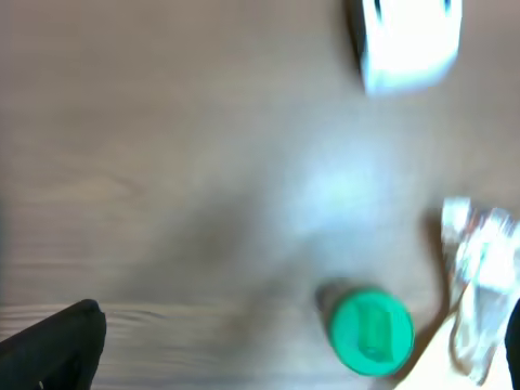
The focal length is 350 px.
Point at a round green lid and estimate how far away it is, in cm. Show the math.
Position in the image: (372, 326)
Endpoints: (329, 332), (413, 332)
Apparent span = 413 − 329 = 84 px
Actual span ≈ 6.8 cm
Depth = focal length × actual span / apparent span = 350 × 6.8 / 84 = 28.3 cm
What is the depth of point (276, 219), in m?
0.376
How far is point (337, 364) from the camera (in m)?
0.362
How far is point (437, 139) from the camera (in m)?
0.393
